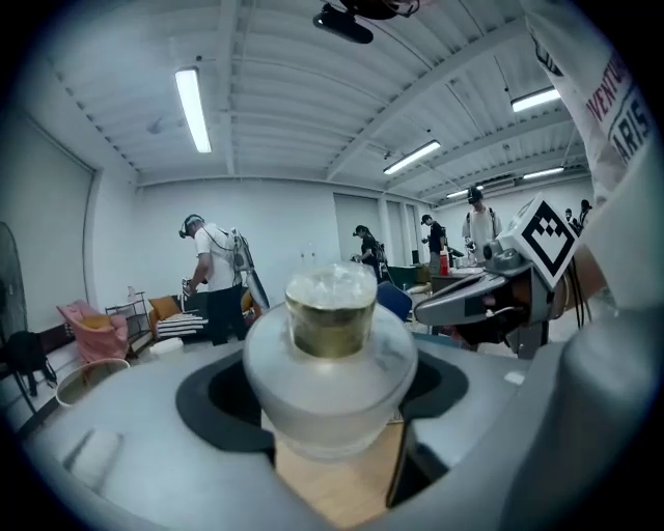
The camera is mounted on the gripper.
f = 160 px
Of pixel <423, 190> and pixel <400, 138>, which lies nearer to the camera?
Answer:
pixel <400, 138>
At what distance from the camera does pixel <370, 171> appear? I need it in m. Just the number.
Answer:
3.42
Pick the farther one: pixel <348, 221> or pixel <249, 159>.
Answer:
pixel <348, 221>
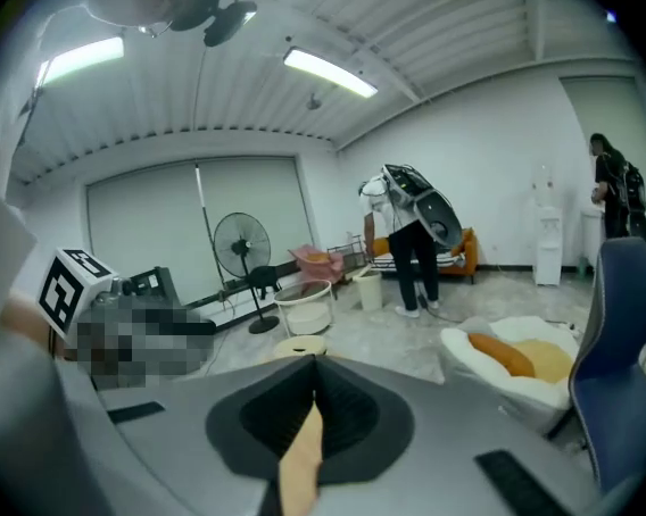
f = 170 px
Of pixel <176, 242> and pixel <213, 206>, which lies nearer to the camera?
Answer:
pixel <176, 242>
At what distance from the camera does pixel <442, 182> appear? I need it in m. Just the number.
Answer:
2.26
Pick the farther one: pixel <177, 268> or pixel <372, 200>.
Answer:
pixel <177, 268>
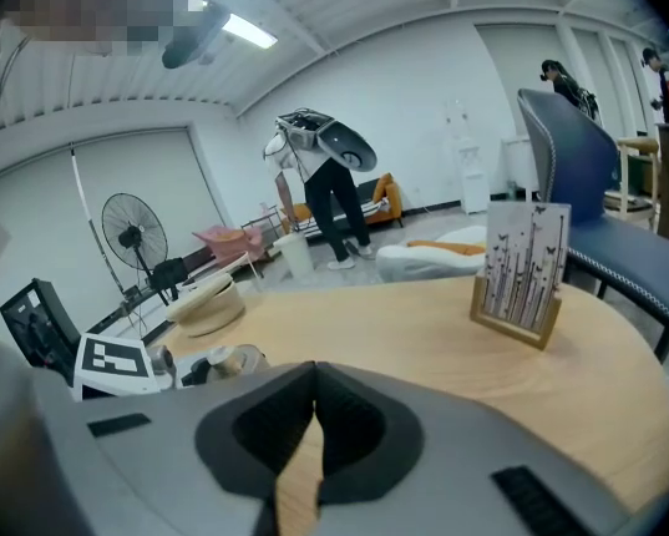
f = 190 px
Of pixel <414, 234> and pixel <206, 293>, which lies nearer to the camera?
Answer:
pixel <206, 293>
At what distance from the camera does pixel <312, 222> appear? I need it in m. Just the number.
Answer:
2.67
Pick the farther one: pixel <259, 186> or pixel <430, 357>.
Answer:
pixel <259, 186>
